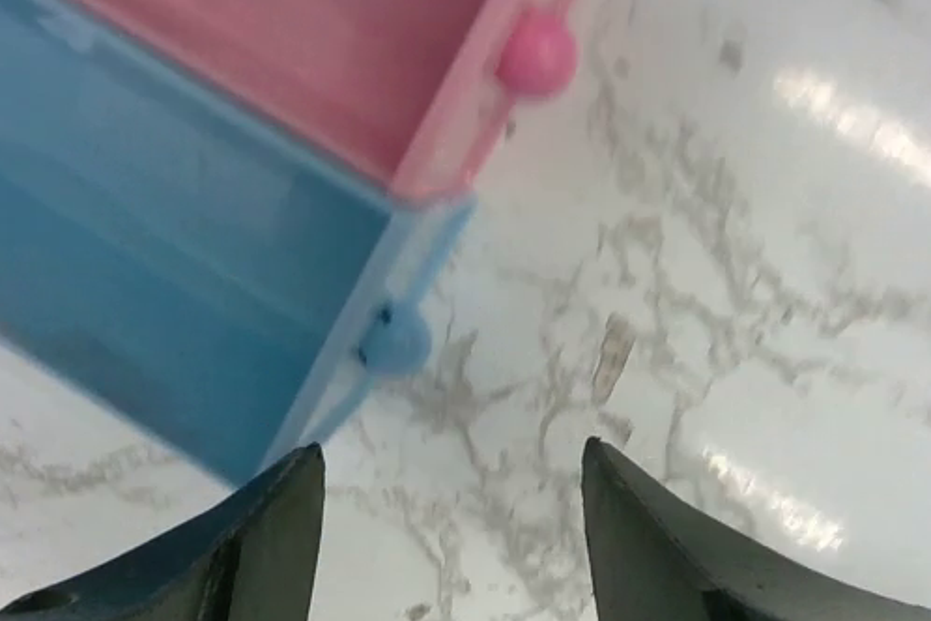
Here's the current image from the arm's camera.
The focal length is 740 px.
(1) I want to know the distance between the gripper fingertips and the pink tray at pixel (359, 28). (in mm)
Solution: 124 millimeters
